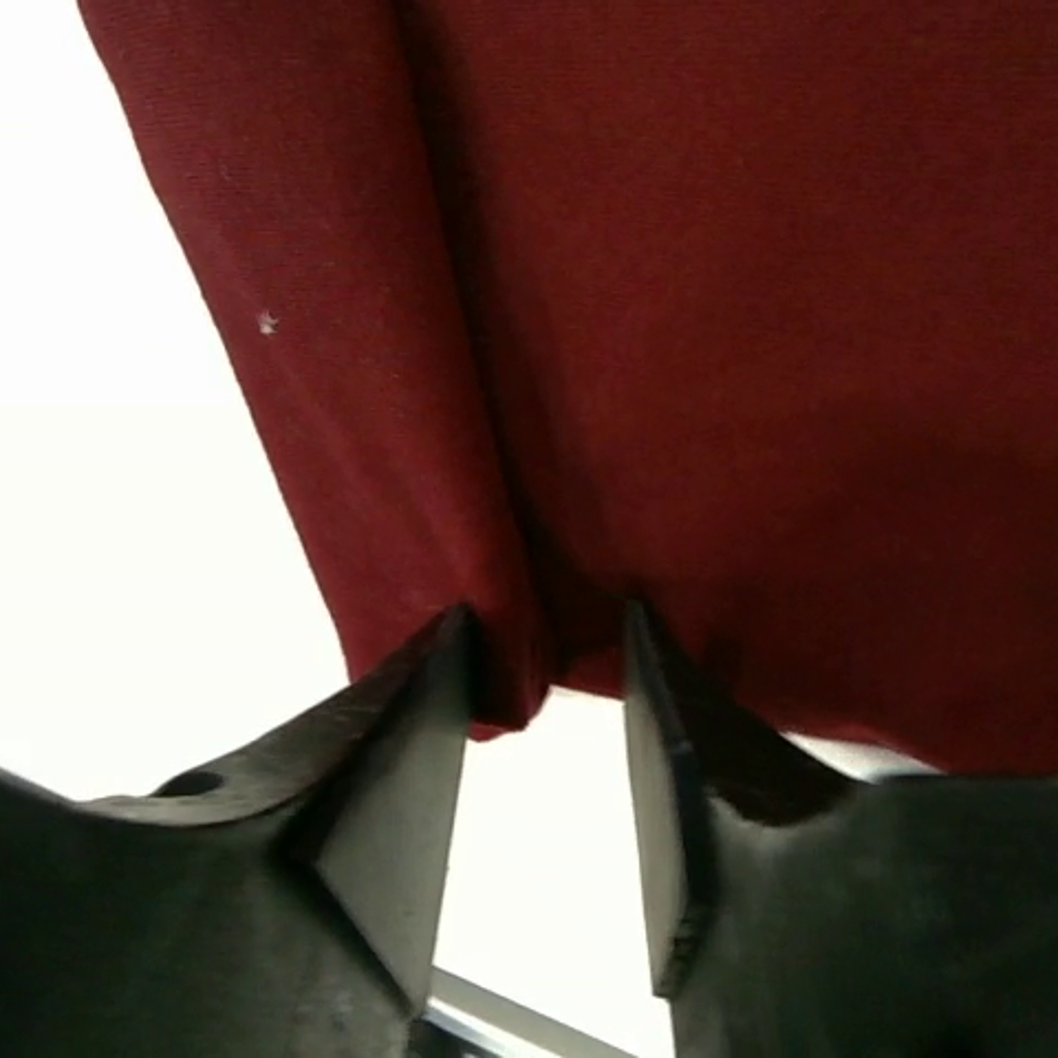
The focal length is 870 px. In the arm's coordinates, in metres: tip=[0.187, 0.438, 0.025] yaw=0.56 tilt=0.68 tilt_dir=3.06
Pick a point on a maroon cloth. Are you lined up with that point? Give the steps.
Maroon cloth: at (821, 329)
Going straight down, the gripper lands at: (546, 632)
Error right in the picture ~ 0.038 m
Error up in the picture ~ 0.057 m
Picture right, in the arm's axes = (cos(yaw), sin(yaw)) = (cos(0.56), sin(0.56)) = (0.847, 0.531)
Picture up, in the arm's axes = (-sin(yaw), cos(yaw)) = (-0.531, 0.847)
Move = error right * picture right + error up * picture up = 0.038 * (0.847, 0.531) + 0.057 * (-0.531, 0.847) = (0.002, 0.068) m
New position = tip + move = (0.187, 0.438) + (0.002, 0.068) = (0.189, 0.506) m
Distance to move = sqrt(0.002**2 + 0.068**2) = 0.068 m
Lined up (within 0.02 m)? 0.068 >= 0.02, so no
